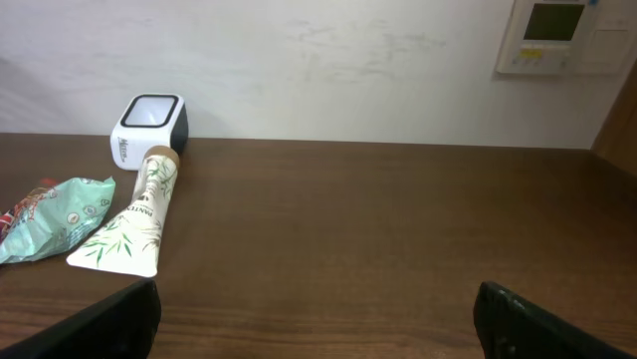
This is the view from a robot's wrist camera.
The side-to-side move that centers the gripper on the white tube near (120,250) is 189 mm left.
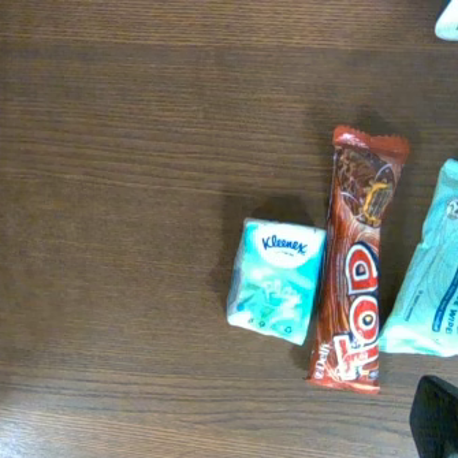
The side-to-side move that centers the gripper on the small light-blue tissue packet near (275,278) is 51 mm right.
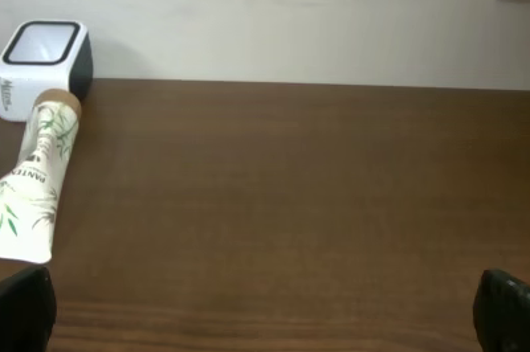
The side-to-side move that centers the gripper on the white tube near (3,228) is 189 mm left.
